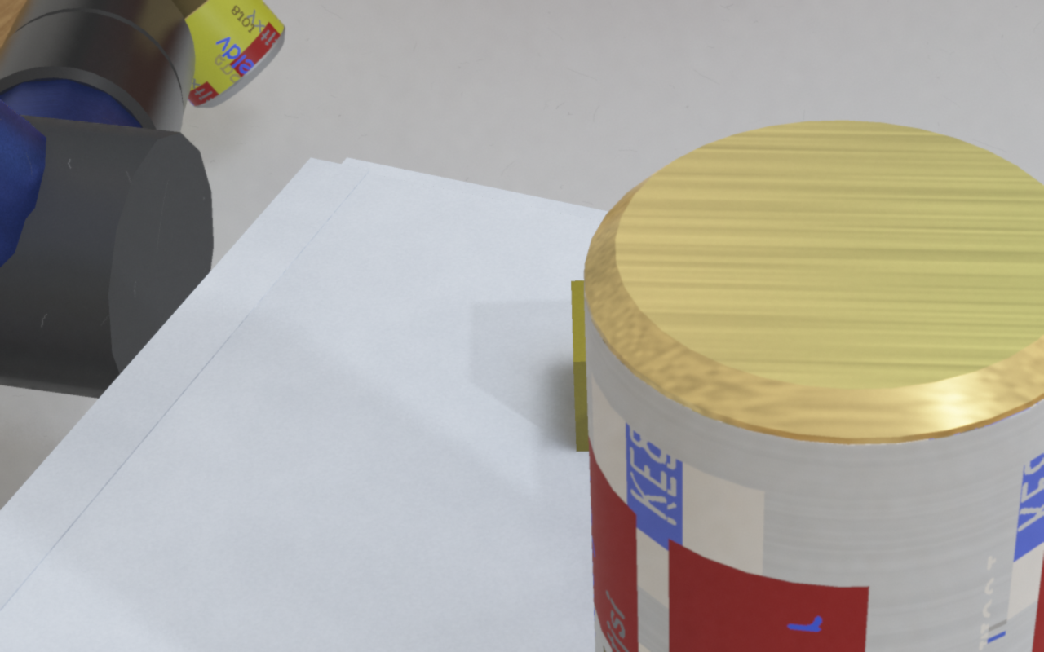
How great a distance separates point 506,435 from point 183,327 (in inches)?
2.99

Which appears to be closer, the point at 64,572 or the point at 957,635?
the point at 957,635

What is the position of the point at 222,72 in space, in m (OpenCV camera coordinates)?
(-0.127, -0.108, 1.041)

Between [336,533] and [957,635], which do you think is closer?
[957,635]

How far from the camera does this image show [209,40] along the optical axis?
1036 mm

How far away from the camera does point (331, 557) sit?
1.458 feet

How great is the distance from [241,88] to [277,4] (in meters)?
0.202

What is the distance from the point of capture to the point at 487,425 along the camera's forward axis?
47.3 centimetres

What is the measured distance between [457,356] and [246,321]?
1.81 inches

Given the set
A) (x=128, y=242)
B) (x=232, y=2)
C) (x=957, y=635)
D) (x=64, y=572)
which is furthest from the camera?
(x=232, y=2)

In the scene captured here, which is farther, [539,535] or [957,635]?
[539,535]

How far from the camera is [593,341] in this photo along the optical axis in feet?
1.000

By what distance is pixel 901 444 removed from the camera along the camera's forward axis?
283 mm

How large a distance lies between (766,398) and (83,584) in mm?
193

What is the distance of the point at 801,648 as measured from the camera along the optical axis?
0.997 feet

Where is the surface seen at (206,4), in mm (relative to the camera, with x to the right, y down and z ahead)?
(-133, -136, 1032)

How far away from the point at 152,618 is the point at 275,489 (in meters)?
0.039

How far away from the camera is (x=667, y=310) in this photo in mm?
297

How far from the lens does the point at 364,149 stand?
3.705 ft

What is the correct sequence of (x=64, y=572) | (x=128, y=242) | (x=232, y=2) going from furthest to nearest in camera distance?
(x=232, y=2), (x=128, y=242), (x=64, y=572)

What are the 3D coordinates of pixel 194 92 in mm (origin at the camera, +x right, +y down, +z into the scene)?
(-141, -100, 1051)

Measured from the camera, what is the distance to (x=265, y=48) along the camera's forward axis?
1.046 meters

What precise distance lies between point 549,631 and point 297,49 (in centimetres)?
80.8
